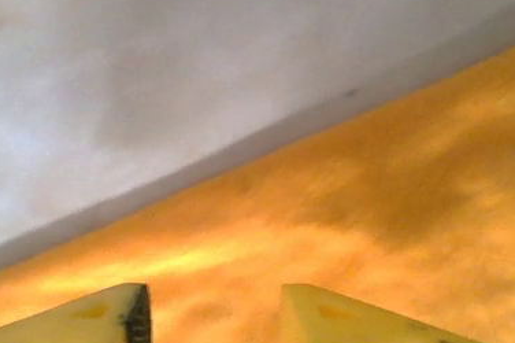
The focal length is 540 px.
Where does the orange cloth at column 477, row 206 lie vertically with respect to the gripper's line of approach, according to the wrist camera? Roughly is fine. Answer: 12 mm up
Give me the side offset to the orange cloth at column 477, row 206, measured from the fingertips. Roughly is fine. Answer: 49 mm to the right
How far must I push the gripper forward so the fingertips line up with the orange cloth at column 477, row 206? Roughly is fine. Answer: 13 mm
